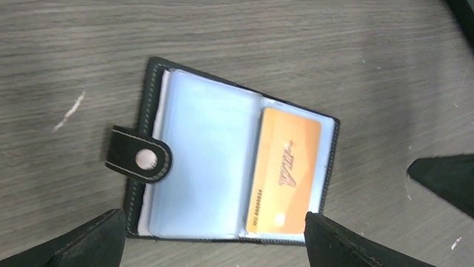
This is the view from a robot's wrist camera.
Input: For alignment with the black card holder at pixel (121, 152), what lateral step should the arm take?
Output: Laterally, the black card holder lies away from the gripper tips by 4.5 centimetres left.
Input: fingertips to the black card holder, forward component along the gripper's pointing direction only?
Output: The approach depth from the fingertips to the black card holder is about 2.8 centimetres.
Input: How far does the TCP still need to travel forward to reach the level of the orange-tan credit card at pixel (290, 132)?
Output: The fingertips would draw even with the orange-tan credit card after a forward move of 8.9 centimetres.
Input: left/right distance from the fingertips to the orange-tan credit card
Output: The left-right offset of the orange-tan credit card with respect to the end effector is 5.4 centimetres right.
